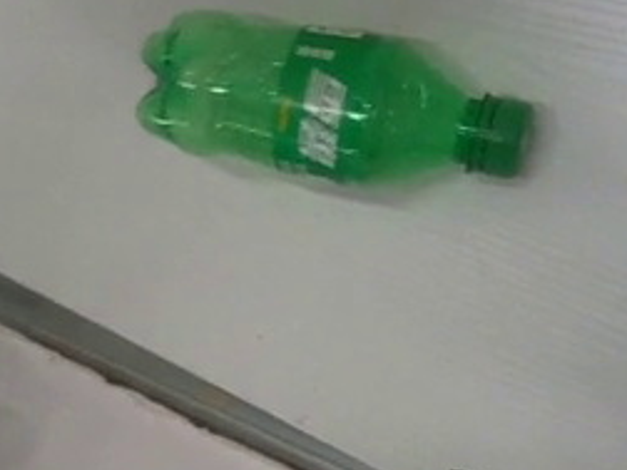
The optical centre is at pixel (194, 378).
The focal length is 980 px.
**Where would the green bottle be in the camera's coordinate system (x right, y down, z forward)? Give x, y, z in inches.**
(2.5, -4.1, 14.8)

